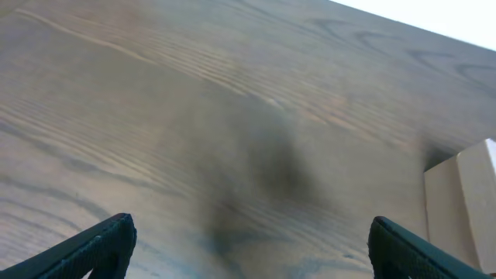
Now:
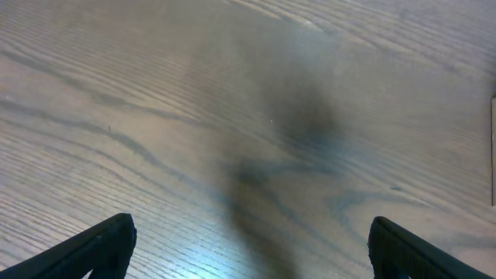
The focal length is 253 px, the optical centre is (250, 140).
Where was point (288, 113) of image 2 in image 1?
[252, 183]
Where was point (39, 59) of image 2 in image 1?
[12, 123]
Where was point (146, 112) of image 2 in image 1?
[116, 179]
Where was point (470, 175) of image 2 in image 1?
hidden
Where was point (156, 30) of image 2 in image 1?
[133, 101]
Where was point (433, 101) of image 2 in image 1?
[377, 174]
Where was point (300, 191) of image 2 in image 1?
[261, 260]
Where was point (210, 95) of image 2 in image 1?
[180, 164]
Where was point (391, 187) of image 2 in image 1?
[344, 255]
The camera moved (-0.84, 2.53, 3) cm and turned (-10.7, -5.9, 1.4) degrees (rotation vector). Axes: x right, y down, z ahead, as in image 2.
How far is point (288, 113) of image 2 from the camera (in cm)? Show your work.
Same point in image 1: (252, 183)
Lens distortion: small
With the camera's turn undone = (252, 183) rotated by (10.7, 5.9, -1.4) degrees = (278, 135)
Shift in y = 135 - 113 = 22 px
Pixels from centre = 135 - 140 = -5 px
Depth = (focal length × move down - pixels from centre × move ahead) / shift = (253 × 2.53 - (-5) × 3) / 22 = (640.09 - (-15)) / 22 = 655.09 / 22 = 29.8 cm
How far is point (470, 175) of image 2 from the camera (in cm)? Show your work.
Same point in image 1: hidden, so can't triangulate
Estimated depth ≈ 27.3 cm
